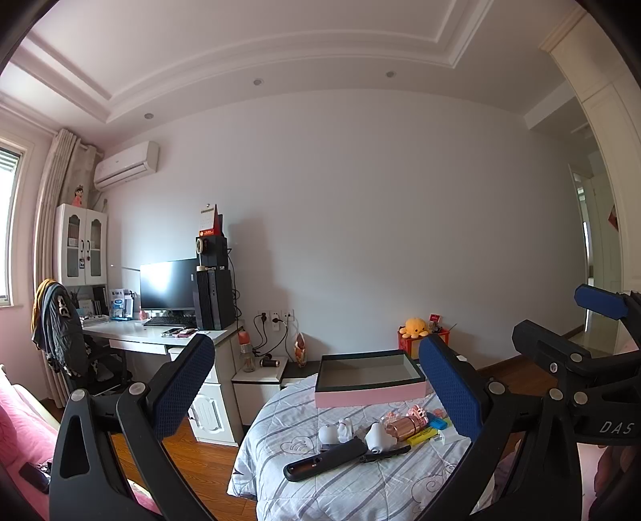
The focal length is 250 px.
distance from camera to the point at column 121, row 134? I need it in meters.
1.7 metres.
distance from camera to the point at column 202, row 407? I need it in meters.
1.2 metres.
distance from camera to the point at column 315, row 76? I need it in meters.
1.6 metres.
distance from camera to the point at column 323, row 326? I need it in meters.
1.7 metres.
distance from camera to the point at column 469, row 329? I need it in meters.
1.7 metres.
